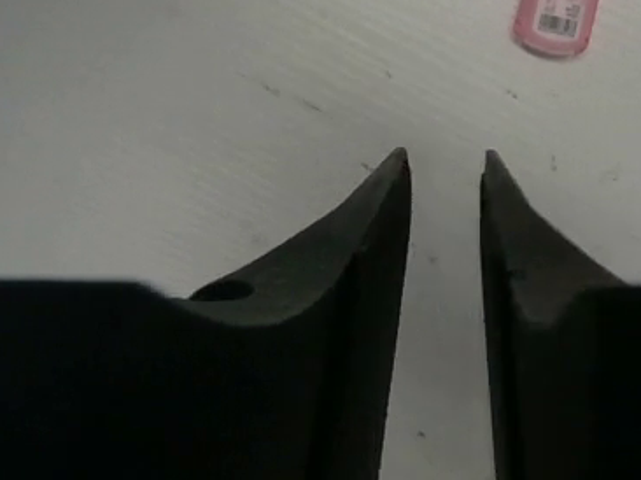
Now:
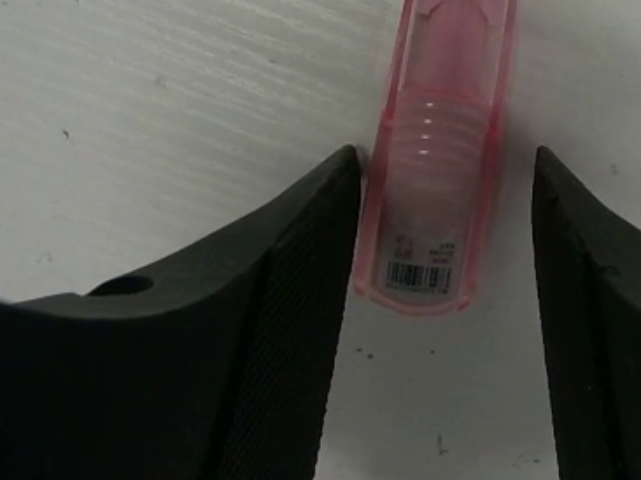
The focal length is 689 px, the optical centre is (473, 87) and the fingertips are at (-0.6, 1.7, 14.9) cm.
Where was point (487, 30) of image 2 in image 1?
out of view
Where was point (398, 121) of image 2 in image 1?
out of view
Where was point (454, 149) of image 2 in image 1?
out of view
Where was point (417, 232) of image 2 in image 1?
out of view
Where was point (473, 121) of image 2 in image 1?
out of view
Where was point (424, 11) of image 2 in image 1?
out of view
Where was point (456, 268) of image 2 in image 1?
[580, 21]
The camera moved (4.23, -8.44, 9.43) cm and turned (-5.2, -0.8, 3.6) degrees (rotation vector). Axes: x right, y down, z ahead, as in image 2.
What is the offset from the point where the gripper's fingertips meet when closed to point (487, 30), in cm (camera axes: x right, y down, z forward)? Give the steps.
In image 1: out of view, so can't triangulate
Depth ~ 13.6 cm
Right of the camera = (x - centre x) * depth / focal length = (487 - 473) * 13.6 / 689 = 0.3 cm
Down from the camera = (y - centre y) * depth / focal length = (30 - 87) * 13.6 / 689 = -1.1 cm
Offset = (right, down, depth) - fingertips = (0.3, -1.1, 13.6) - (-0.6, 1.7, 14.9) = (0.9, -2.8, -1.3) cm
Would the fingertips close on that exact spot? no
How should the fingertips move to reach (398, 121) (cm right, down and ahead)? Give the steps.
In image 1: out of view, so can't triangulate
Depth ~ 14.1 cm
Right of the camera = (x - centre x) * depth / focal length = (398 - 473) * 14.1 / 689 = -1.5 cm
Down from the camera = (y - centre y) * depth / focal length = (121 - 87) * 14.1 / 689 = 0.7 cm
Offset = (right, down, depth) - fingertips = (-1.5, 0.7, 14.1) - (-0.6, 1.7, 14.9) = (-0.9, -1.0, -0.8) cm
Would the fingertips close on that exact spot? maybe
